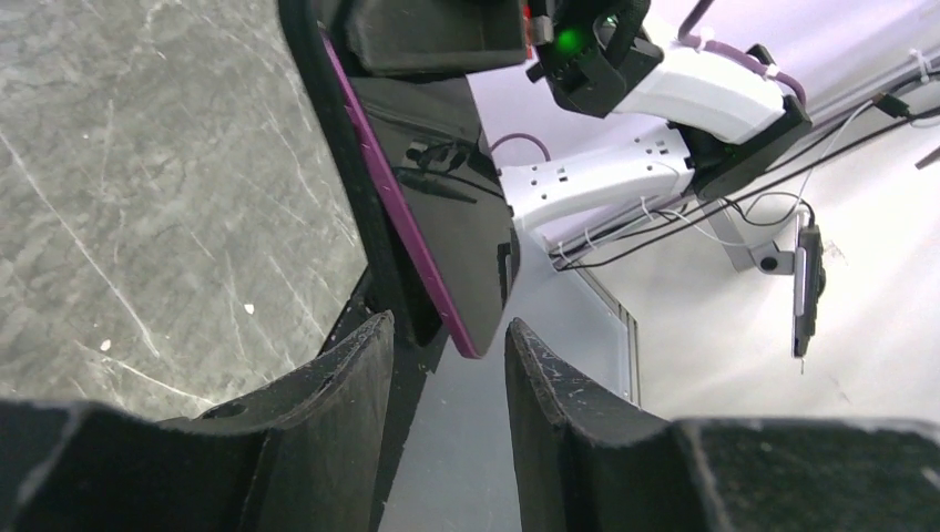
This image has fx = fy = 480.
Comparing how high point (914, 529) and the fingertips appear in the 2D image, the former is lower.
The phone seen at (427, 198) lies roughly 4.4 centimeters from the fingertips.
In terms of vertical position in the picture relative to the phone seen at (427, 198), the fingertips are further down.
